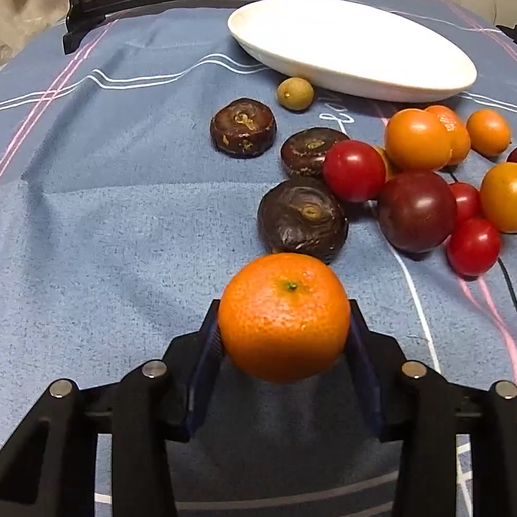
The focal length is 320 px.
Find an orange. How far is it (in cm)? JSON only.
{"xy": [283, 311], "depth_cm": 9.1}
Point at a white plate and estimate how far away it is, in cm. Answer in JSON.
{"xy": [346, 47], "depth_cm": 30.2}
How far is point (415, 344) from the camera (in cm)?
12.8
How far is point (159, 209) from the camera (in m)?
0.17
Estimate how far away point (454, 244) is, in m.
0.15
